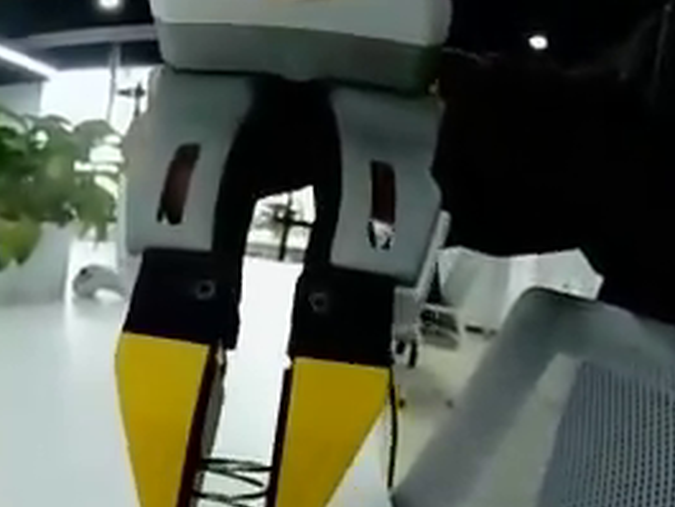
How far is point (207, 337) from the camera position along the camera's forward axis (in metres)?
0.111

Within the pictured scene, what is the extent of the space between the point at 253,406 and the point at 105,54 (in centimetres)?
550.9

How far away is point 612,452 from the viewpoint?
8.05 inches

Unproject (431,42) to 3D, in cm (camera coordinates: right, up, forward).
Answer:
(2.7, 5.7, 13.6)

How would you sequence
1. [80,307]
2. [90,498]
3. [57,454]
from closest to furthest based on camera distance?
[90,498]
[57,454]
[80,307]

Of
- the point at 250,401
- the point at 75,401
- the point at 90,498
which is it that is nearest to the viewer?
the point at 90,498

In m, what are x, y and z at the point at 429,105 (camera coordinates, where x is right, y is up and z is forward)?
(0.028, 0.044, 0.154)

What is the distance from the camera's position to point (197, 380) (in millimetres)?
105

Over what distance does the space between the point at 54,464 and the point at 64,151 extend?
613mm

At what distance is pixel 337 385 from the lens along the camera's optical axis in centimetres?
10.9

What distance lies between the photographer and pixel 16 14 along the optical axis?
12.893ft

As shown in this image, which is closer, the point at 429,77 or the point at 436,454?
the point at 429,77

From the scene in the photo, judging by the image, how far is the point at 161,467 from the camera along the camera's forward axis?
0.097m

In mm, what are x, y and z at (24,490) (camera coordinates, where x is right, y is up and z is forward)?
(-172, -127, 241)

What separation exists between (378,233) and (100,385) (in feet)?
1.271

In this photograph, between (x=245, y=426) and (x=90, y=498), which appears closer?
(x=90, y=498)

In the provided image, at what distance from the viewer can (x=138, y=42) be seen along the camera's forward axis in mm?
4877

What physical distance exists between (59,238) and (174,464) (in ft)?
2.609

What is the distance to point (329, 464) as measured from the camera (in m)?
0.102

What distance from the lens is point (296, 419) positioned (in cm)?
10.4

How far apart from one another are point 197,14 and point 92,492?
10.04 inches

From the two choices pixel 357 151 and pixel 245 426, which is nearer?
pixel 357 151
